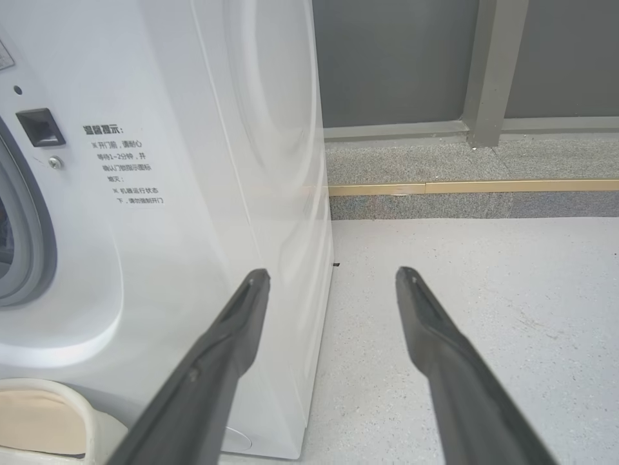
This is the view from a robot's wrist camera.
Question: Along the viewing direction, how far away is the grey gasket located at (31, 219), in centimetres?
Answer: 24.6 centimetres

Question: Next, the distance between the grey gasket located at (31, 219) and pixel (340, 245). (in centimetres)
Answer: 67.5 centimetres

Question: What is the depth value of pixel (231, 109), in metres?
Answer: 0.221 metres

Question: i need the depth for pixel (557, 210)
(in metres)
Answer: 0.821 metres

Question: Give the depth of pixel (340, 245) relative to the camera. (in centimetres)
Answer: 85.3 centimetres

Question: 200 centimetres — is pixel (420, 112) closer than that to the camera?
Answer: Yes

